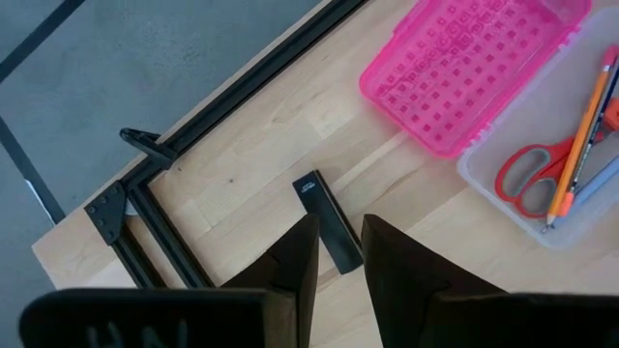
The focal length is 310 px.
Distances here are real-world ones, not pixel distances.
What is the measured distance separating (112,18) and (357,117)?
147.9 centimetres

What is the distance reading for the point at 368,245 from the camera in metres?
0.09

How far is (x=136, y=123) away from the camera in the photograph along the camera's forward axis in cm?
131.6

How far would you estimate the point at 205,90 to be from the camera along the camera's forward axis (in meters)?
1.27

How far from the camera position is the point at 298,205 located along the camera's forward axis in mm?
385

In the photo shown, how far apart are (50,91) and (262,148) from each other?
152.9cm

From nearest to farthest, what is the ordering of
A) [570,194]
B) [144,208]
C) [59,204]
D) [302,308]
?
[302,308] → [570,194] → [144,208] → [59,204]

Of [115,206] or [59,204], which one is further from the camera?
[59,204]

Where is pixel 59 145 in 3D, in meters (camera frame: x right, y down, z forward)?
(-1.118, -0.139, 1.370)

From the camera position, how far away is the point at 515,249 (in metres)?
0.34

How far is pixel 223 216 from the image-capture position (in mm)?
398

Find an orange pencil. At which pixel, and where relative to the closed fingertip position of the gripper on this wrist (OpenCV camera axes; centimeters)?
[580,136], offset (27.4, -6.2, 21.8)

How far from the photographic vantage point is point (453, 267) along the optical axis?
68mm

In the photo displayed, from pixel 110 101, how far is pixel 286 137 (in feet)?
4.26

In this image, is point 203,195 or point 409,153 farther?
point 203,195

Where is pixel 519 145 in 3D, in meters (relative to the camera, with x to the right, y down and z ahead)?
(0.231, -0.035, 0.345)

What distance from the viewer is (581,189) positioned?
1.099 ft

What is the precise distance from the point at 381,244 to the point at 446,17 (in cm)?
36.9
